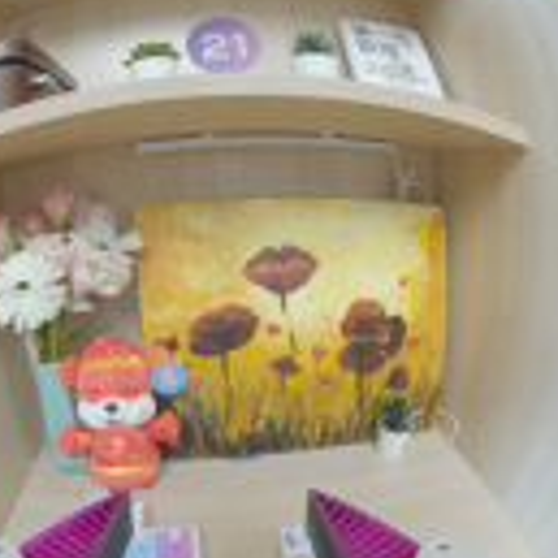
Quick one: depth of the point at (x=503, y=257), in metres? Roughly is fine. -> It's about 0.48 m away.
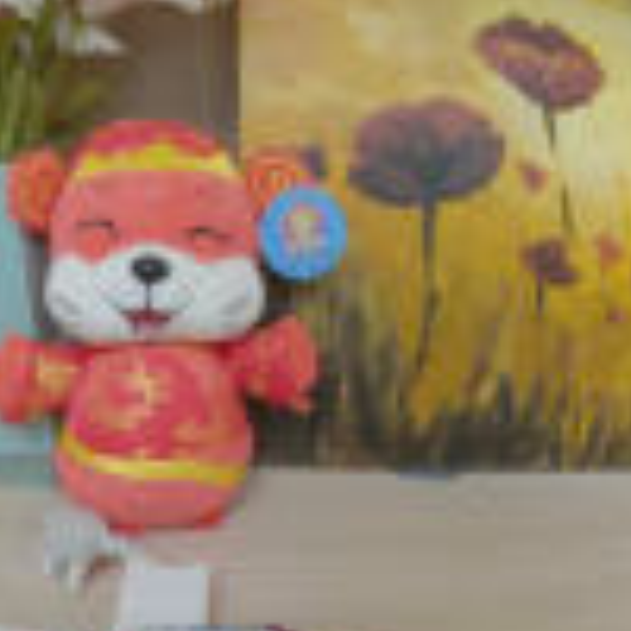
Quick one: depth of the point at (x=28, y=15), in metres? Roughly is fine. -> It's about 0.20 m away.
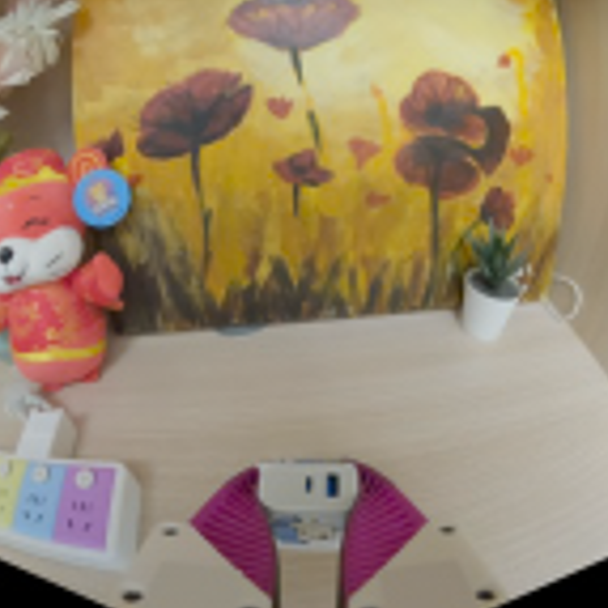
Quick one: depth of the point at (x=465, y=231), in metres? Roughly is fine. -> It's about 0.34 m away.
